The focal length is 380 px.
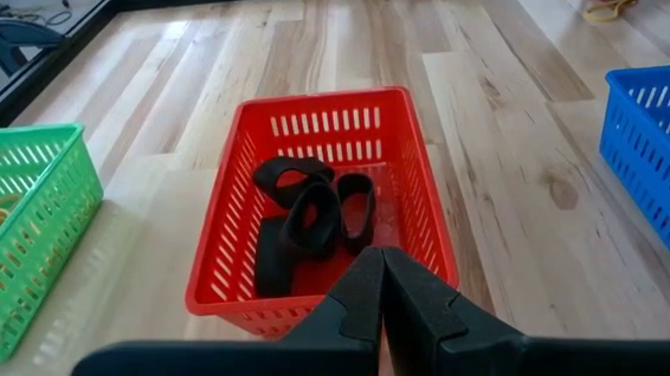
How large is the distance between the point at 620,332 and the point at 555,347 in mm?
199

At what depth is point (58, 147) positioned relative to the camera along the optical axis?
0.272 metres

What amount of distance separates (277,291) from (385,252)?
121mm

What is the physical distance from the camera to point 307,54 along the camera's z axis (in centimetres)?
41.8

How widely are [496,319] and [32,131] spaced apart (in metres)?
0.312

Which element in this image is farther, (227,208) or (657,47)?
(657,47)

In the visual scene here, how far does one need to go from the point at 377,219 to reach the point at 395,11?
332mm

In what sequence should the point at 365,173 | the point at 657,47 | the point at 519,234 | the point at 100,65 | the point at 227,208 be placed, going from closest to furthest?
the point at 227,208, the point at 519,234, the point at 365,173, the point at 657,47, the point at 100,65

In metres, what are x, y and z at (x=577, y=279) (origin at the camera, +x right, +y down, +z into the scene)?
(0.133, 0.050, 0.203)

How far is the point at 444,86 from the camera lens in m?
0.348

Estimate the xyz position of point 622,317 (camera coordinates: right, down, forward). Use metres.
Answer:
(0.146, 0.066, 0.186)

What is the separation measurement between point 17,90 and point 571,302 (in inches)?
20.37

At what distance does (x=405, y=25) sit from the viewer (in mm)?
444

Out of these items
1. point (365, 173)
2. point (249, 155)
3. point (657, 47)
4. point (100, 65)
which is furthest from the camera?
point (100, 65)

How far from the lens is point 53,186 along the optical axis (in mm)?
238

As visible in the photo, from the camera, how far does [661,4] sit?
0.412 metres

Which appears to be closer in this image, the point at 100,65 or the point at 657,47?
the point at 657,47

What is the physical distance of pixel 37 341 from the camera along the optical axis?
0.217 meters

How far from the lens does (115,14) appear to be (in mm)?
565

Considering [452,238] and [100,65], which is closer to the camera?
[452,238]

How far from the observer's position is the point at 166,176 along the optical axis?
303 millimetres

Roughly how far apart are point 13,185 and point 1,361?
14.1 cm

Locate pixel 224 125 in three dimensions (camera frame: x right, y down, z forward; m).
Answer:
(-0.097, -0.054, 0.342)
